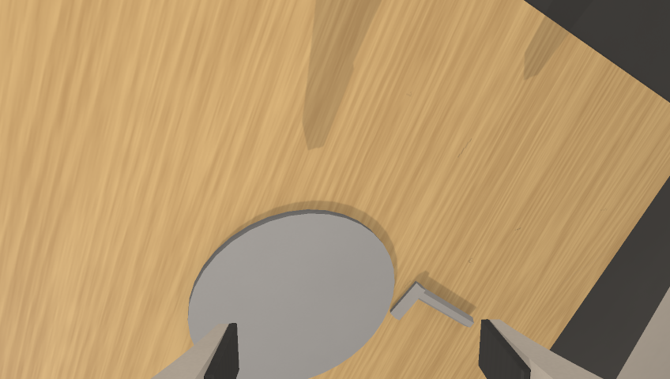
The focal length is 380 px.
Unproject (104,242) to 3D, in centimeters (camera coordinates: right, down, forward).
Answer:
(-8.5, 2.0, 14.1)

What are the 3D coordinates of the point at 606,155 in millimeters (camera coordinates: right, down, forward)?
(148, -18, 209)

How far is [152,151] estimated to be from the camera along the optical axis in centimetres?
13.4

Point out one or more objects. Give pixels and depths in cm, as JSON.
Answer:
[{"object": "coaster", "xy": [295, 293], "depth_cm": 17.4}, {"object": "hex key", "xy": [431, 302], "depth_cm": 20.2}]

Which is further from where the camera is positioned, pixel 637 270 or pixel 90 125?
pixel 637 270

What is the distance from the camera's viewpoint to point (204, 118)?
0.135 m

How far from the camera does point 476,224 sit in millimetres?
199

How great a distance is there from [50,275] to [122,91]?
7.4cm

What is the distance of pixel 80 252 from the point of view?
14.0cm

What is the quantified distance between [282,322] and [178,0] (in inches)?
5.39

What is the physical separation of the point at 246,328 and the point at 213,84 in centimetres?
10.7

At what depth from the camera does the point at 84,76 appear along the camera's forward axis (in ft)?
0.390

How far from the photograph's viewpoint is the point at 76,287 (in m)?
0.145

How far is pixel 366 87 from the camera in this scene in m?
0.149

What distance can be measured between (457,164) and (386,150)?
3.9cm

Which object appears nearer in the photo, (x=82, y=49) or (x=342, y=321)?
(x=82, y=49)

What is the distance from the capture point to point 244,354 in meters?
0.179

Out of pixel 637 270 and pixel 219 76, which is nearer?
pixel 219 76
